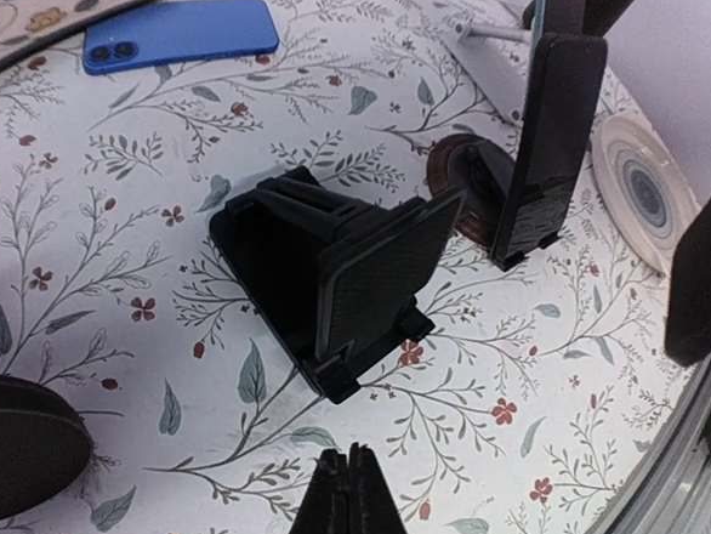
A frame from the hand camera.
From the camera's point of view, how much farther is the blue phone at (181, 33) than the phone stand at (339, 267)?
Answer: Relative to the camera, the blue phone at (181, 33) is deeper than the phone stand at (339, 267) by 13.0 cm.
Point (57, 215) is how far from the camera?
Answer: The depth of point (57, 215) is 19.0 cm.
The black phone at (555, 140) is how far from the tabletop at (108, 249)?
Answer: The tabletop at (108, 249) and the black phone at (555, 140) sit about 25.3 cm from each other.
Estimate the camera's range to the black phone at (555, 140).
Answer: The camera's distance to the black phone at (555, 140) comes out to 20.8 cm.
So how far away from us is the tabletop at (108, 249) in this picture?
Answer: The z-distance from the camera to the tabletop at (108, 249) is 19.5 cm.
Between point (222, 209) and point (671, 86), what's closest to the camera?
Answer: Of point (671, 86) and point (222, 209), the one nearer the lens is point (222, 209).
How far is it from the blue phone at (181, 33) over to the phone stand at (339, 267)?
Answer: In the real scene, the blue phone at (181, 33) and the phone stand at (339, 267) are separated by 24.7 cm, point to point.
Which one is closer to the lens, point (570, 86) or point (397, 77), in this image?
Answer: Looking at point (570, 86) and point (397, 77), what sits nearer the lens is point (570, 86).
